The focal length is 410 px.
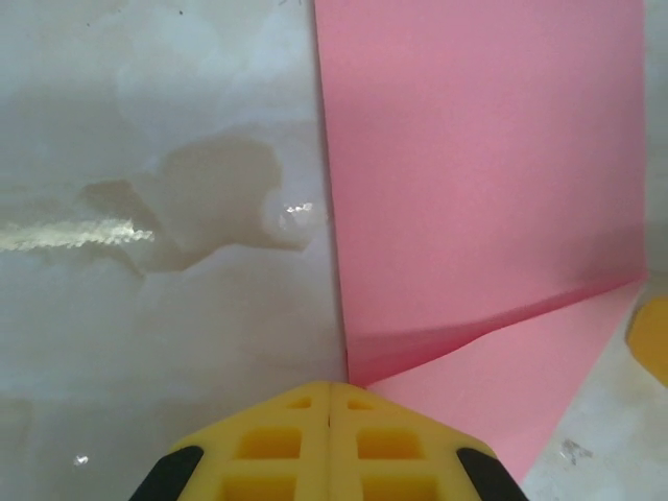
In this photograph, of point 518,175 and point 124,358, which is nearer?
point 124,358

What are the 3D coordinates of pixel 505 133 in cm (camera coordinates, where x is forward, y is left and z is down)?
(10.5, -4.6, -3.1)

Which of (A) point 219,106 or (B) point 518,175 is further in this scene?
(B) point 518,175

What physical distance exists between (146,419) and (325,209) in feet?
0.199

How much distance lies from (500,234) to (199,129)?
0.078 meters

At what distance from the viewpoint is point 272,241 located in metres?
0.092

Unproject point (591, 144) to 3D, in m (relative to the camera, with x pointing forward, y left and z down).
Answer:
(0.112, -0.073, -0.030)

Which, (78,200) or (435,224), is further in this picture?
(435,224)

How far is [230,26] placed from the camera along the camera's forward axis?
8.4 centimetres

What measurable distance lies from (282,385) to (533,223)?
0.256 feet

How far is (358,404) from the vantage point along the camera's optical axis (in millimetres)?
81

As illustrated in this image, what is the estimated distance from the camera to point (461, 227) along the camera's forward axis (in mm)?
104

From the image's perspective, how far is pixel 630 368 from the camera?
0.126 metres

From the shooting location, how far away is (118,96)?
0.264 ft

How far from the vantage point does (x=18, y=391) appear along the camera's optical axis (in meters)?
0.082

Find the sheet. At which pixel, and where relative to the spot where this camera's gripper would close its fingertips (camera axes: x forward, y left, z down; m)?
(470, 177), offset (0.010, -0.035, -0.053)

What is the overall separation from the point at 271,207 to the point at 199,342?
34 mm

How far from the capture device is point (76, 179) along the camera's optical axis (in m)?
0.080
